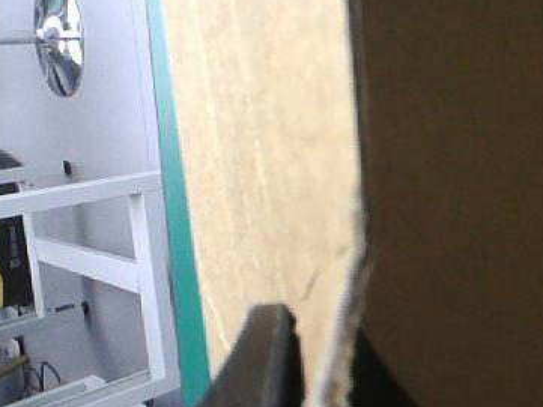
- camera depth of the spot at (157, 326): 307.2 centimetres.
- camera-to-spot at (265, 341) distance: 10.1 centimetres.
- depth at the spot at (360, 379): 9.1 centimetres.
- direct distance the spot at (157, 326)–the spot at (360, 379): 305.5 centimetres.
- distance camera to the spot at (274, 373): 9.3 centimetres.
